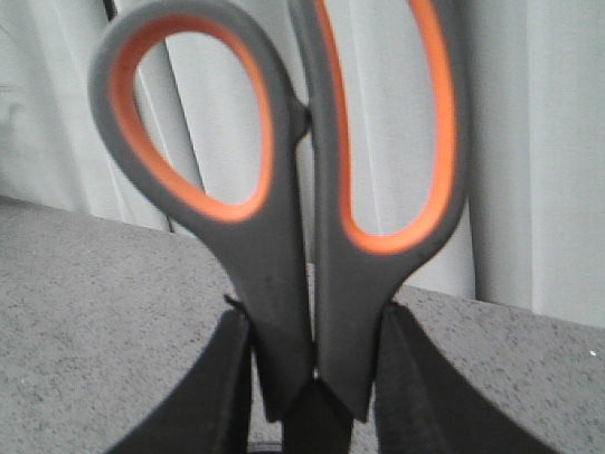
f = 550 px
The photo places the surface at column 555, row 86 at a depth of 30 cm.
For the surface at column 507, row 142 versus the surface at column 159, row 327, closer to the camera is the surface at column 507, row 142.
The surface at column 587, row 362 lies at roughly 33 cm from the camera.
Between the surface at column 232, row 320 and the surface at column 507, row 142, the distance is 31 cm.
